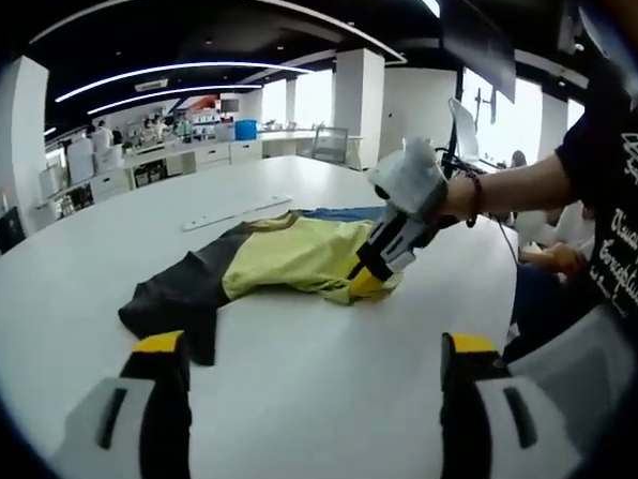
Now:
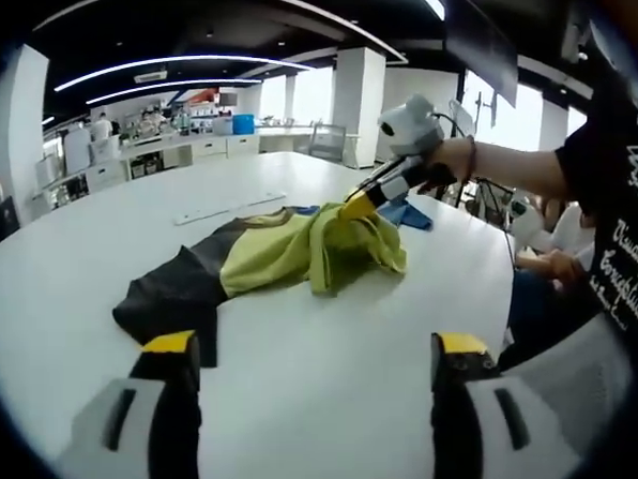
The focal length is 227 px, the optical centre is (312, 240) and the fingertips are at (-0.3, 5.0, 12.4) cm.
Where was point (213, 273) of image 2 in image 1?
[217, 277]
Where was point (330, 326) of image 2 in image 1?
[335, 326]
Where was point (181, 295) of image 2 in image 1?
[185, 297]
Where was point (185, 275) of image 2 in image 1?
[190, 279]
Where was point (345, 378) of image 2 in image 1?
[351, 377]
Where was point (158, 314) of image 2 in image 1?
[162, 315]
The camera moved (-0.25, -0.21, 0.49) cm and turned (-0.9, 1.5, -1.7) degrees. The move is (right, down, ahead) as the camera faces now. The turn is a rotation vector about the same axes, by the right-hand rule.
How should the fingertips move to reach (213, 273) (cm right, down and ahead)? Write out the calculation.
Match in image 1: (217, 277)
Lens distortion: small
Without the rotation = (217, 277) rotated by (0.9, -1.5, 1.7) degrees = (209, 271)
Disparity in x = 209 - 213 = -4 px, too small to triangulate
Estimated depth ~ 29.6 cm
Right of the camera ~ -14.0 cm
Down from the camera ~ 4.7 cm
From the fingertips = (right, down, depth) - fingertips = (-14.0, 4.7, 29.6) - (-0.3, 5.0, 12.4) = (-13.7, -0.3, 17.2) cm
Between the fingers? no
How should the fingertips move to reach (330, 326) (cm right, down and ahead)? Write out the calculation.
Match in image 1: (335, 326)
Lens distortion: small
Without the rotation = (335, 326) rotated by (0.9, -1.5, 1.7) degrees = (326, 322)
Disparity in x = 326 - 330 = -4 px, too small to triangulate
Estimated depth ~ 24.4 cm
Right of the camera ~ 2.0 cm
Down from the camera ~ 9.7 cm
From the fingertips = (right, down, depth) - fingertips = (2.0, 9.7, 24.4) - (-0.3, 5.0, 12.4) = (2.3, 4.7, 12.0) cm
Between the fingers? no
